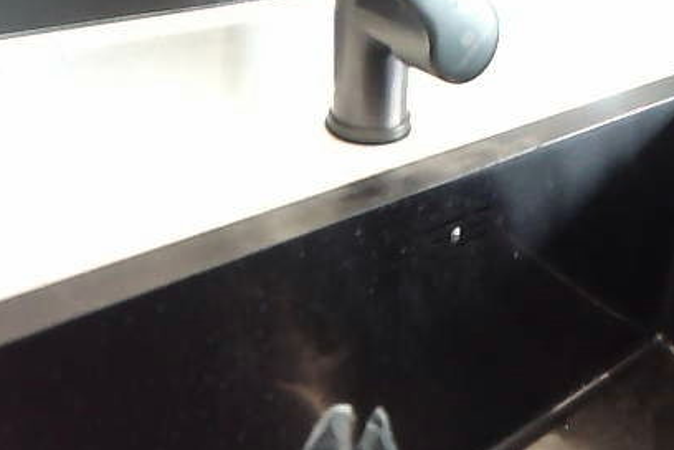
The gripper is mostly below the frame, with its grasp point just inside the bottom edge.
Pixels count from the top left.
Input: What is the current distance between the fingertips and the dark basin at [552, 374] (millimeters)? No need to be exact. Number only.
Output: 416
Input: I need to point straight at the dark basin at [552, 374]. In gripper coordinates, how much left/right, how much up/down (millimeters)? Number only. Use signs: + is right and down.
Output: [85, 287]
